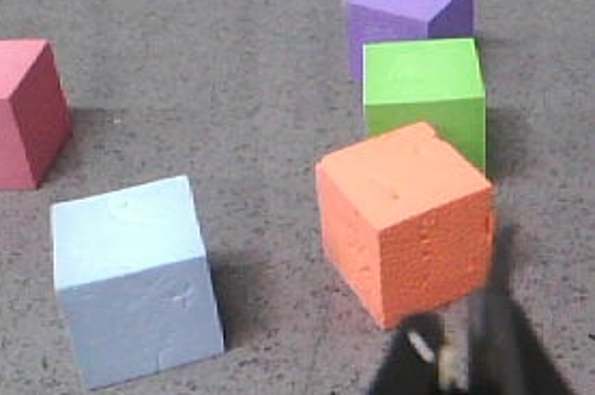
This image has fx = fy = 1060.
Question: Reading the picture upward from its lower edge, which comes last, the smoother block @ (404, 205) or the purple cube @ (404, 1)?
Answer: The purple cube

Question: Suppose the camera faces due south. Is the smoother block @ (404, 205) on the west or east side of the blue block @ (134, 284)?
Answer: West

Question: In the camera's view, which way would the blue block @ (134, 284) need to slide to line up with the smoother block @ (404, 205): right or left?
Answer: Right

